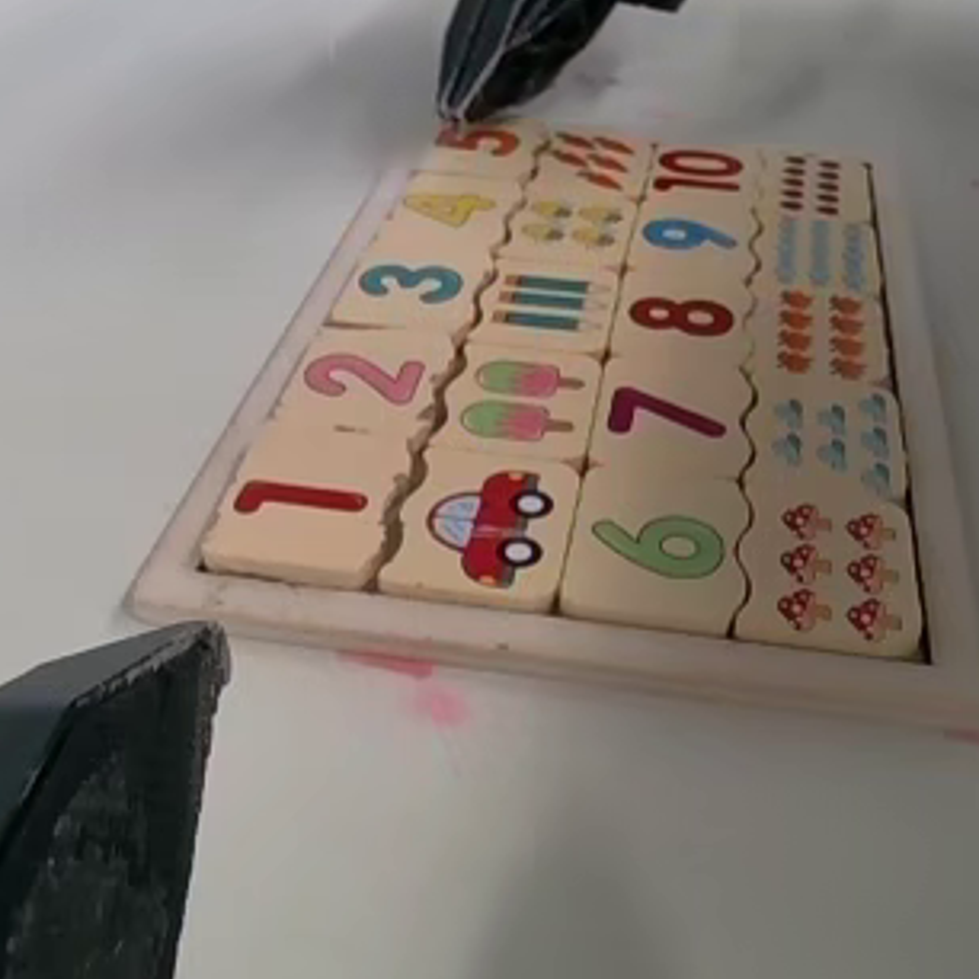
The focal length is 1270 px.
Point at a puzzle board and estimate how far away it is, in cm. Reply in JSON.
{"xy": [593, 417], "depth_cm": 23.5}
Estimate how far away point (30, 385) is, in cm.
24.0
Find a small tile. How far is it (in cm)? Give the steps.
Location: (487, 519)
Edges: (402, 520), (567, 540)
Span in pixels = √((567 - 402)² + (540 - 520)²) = 166 px
Actual span ≈ 2.8 cm
Depth = focal length · actual span / span in pixels = 1270 · 2.8 / 166 = 21.4 cm
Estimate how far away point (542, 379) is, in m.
0.245
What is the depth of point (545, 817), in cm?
16.7
